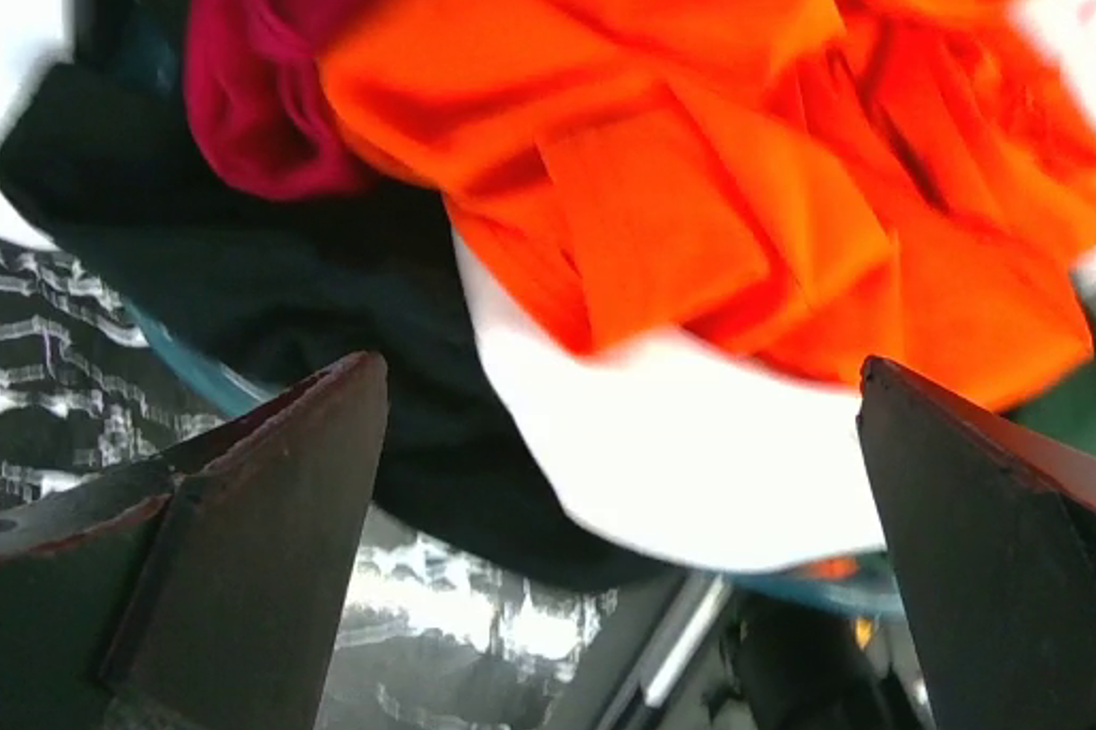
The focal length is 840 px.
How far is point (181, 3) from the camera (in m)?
0.208
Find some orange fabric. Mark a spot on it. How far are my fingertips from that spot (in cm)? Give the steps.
Where the fingertips would meet: pixel (615, 379), depth ≈ 14.9 cm
Orange fabric: pixel (705, 71), depth ≈ 20.5 cm
Forward = object depth - fingertip depth = 20.5 - 14.9 = 5.6 cm
Right of the fingertips ≈ 2.1 cm
Down from the fingertips ≈ -6.8 cm
Total distance = sqrt(forward^2 + right^2 + down^2) = sqrt(5.6^2 + 2.1^2 + (-6.8)^2) = 9.1 cm
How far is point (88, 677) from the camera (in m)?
0.069
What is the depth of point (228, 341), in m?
0.230
